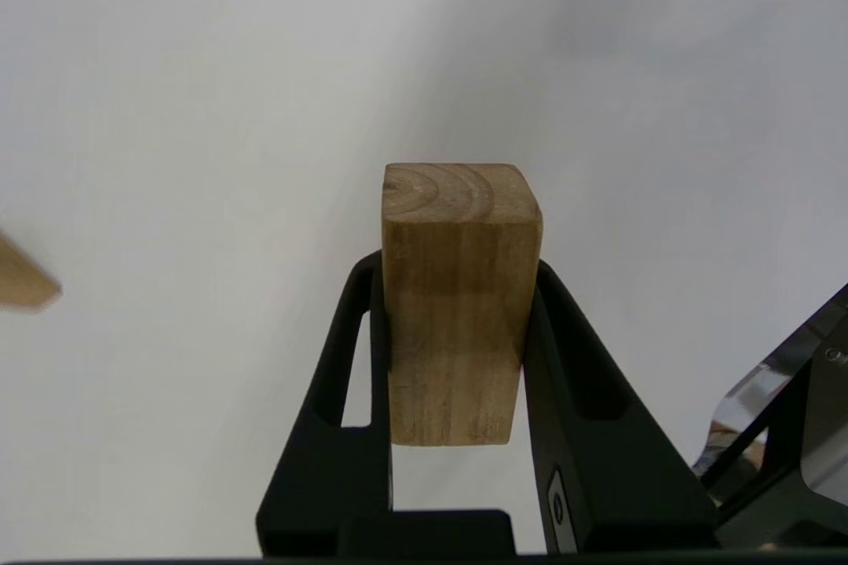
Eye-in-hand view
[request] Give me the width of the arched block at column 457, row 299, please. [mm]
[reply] Probably around 30 mm.
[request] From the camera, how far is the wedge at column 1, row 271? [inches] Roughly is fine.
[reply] The depth is 10 in.
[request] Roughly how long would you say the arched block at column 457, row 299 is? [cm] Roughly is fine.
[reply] Somewhere around 7 cm.
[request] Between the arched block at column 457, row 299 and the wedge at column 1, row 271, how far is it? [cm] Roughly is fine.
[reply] Close to 26 cm.
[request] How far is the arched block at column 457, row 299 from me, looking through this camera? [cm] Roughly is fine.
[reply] I'd say 10 cm.
